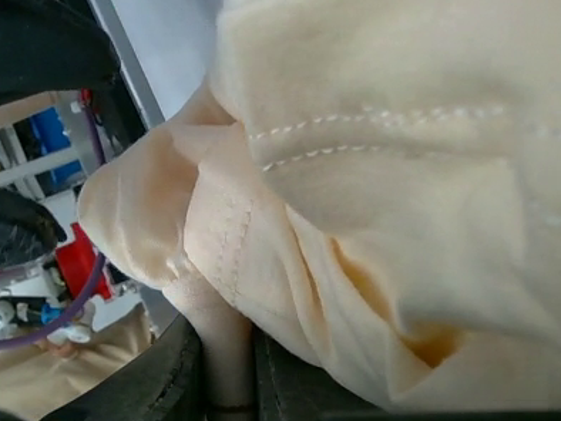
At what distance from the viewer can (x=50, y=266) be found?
863 millimetres

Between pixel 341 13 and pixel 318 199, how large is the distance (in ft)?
0.088

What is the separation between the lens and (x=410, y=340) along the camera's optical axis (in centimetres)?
8.2

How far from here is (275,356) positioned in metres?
0.098

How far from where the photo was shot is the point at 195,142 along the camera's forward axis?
0.123m

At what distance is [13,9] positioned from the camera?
129mm

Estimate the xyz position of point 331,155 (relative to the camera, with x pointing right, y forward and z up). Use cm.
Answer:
(0.7, 8.4, 0.8)

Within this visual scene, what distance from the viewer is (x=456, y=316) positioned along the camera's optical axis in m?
0.074

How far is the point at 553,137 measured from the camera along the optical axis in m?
0.058

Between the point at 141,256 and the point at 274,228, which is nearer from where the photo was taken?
the point at 274,228

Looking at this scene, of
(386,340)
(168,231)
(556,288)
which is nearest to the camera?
(556,288)

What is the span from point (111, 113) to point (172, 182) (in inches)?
7.53

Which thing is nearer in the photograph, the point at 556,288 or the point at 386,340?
the point at 556,288

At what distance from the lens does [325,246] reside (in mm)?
90

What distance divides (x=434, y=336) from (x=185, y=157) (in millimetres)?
70

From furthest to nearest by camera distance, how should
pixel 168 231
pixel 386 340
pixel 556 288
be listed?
pixel 168 231, pixel 386 340, pixel 556 288

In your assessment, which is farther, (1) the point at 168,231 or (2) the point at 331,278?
(1) the point at 168,231

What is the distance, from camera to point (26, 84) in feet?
0.471

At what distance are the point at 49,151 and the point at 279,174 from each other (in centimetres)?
143.1

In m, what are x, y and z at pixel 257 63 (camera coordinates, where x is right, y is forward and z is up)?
(-0.004, 0.084, 0.022)

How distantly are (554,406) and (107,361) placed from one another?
94.0cm

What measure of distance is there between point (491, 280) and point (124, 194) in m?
0.089

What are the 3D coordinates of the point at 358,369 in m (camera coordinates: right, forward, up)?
(0.012, 0.087, -0.025)
